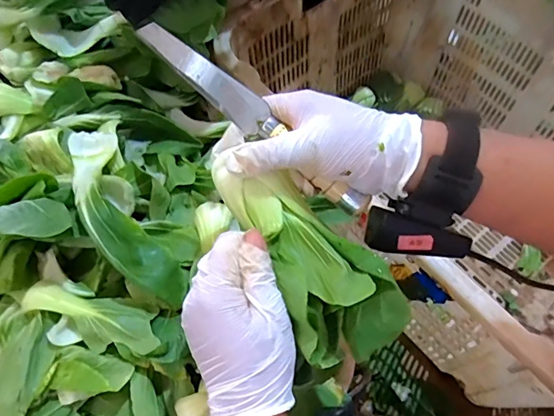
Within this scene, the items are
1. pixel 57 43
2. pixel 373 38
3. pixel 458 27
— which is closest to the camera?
pixel 57 43

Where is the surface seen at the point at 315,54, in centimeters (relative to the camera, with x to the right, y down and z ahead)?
(7.1, -28.1, 82.4)

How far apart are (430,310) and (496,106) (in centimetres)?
47.9

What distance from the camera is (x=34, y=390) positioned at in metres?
0.34

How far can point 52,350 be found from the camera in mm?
356

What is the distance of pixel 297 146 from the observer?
0.29m

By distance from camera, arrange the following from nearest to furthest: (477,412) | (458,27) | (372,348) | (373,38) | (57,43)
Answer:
(372,348), (57,43), (477,412), (458,27), (373,38)

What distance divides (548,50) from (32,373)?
2.630ft

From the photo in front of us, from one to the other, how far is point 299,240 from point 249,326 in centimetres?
6.9

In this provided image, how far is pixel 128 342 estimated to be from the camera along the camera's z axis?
1.170 feet

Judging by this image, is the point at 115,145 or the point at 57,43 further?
the point at 57,43

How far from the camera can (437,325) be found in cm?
59.6

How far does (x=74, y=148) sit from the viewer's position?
418 millimetres

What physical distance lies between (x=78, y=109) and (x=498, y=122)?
0.78m

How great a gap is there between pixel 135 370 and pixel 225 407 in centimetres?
12.7

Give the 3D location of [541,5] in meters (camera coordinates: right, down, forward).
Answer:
(0.394, -0.303, 0.672)

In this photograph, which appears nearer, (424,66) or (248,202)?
(248,202)

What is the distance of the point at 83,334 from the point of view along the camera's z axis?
1.178 ft

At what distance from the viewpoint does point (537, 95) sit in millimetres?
769

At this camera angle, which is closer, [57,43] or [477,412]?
[57,43]

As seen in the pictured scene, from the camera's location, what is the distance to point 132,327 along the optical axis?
0.36 metres

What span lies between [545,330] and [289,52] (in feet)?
2.12

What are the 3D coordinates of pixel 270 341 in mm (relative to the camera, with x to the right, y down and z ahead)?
(-4, 79, 267)
